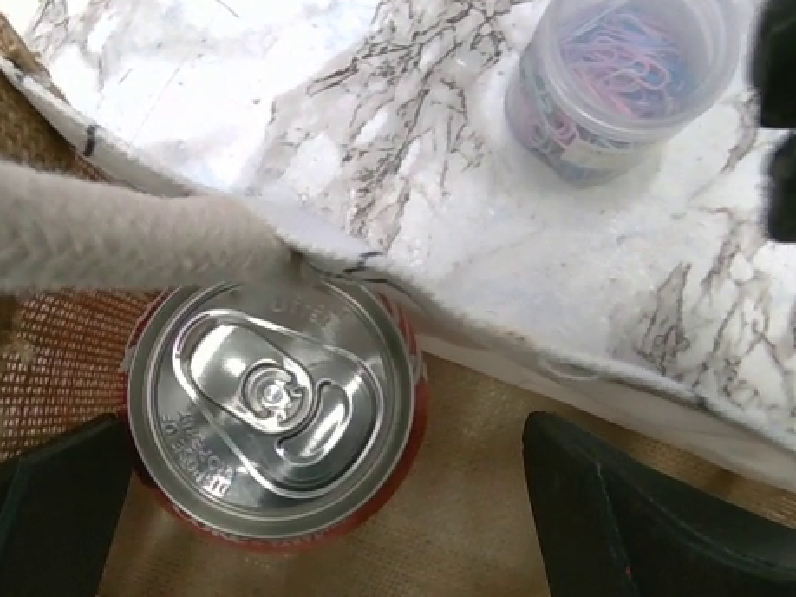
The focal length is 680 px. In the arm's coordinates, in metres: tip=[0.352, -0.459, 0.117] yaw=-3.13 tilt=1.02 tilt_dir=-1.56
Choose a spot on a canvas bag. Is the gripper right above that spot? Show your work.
Canvas bag: pixel (491, 544)
Where the gripper would land: (325, 428)
Offset right in the picture ≈ 0.057 m
Offset up in the picture ≈ -0.039 m
Picture right, in the arm's axes = (cos(yaw), sin(yaw)) = (cos(-3.13), sin(-3.13)) = (-1.000, -0.012)
Picture up, in the arm's axes = (-sin(yaw), cos(yaw)) = (0.012, -1.000)
Move = offset right × picture right + offset up × picture up = 0.057 × (-1.000, -0.012) + (-0.039) × (0.012, -1.000) = (-0.057, 0.038) m
New position = tip + move = (0.352, -0.459) + (-0.057, 0.038) = (0.295, -0.421) m
Distance to move = √((-0.057)² + 0.038²) = 0.069 m
Lined up (within 0.02 m)? 0.069 ≥ 0.02, so no
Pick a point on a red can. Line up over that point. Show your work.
Red can: pixel (274, 410)
Where the gripper would land: (325, 428)
Offset right in the picture ≈ -0.008 m
Offset up in the picture ≈ 0.002 m
Picture right, in the arm's axes = (cos(yaw), sin(yaw)) = (cos(-3.13), sin(-3.13)) = (-1.000, -0.012)
Picture up, in the arm's axes = (-sin(yaw), cos(yaw)) = (0.012, -1.000)
Move = offset right × picture right + offset up × picture up = -0.008 × (-1.000, -0.012) + 0.002 × (0.012, -1.000) = (0.008, -0.002) m
New position = tip + move = (0.352, -0.459) + (0.008, -0.002) = (0.360, -0.461) m
Distance to move = √(0.008² + (-0.002)²) = 0.008 m
Lined up already (within 0.02 m)? 0.008 < 0.02, so yes
